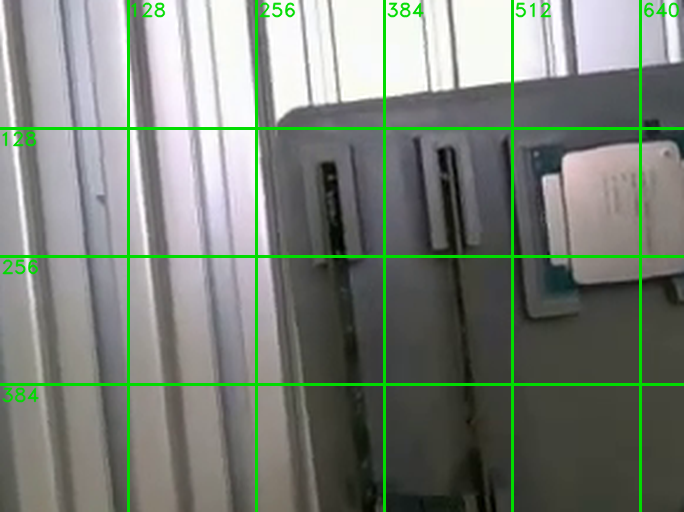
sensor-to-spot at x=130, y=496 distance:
31.4 centimetres
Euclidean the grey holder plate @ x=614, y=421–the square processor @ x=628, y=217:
6.8 centimetres
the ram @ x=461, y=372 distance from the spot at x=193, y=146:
11.6 centimetres
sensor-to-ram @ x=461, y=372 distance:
30.2 centimetres
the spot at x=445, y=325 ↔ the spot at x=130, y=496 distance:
12.1 centimetres
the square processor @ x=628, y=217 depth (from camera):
28.6 centimetres
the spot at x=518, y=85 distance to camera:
29.9 centimetres
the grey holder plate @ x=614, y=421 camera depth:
30.2 centimetres
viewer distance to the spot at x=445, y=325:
30.1 centimetres
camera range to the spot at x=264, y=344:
31.1 centimetres
